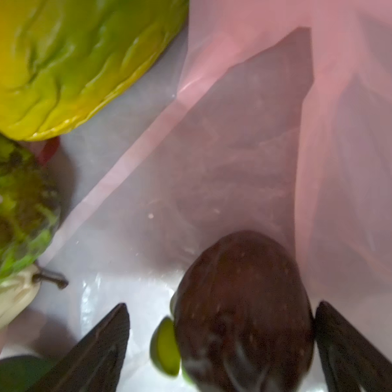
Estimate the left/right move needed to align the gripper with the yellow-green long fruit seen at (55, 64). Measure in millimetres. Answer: 57 millimetres to the left.
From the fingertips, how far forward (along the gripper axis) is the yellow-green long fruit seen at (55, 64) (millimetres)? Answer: Still 28 millimetres.
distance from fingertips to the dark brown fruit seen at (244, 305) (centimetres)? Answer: Distance is 2.6 centimetres.
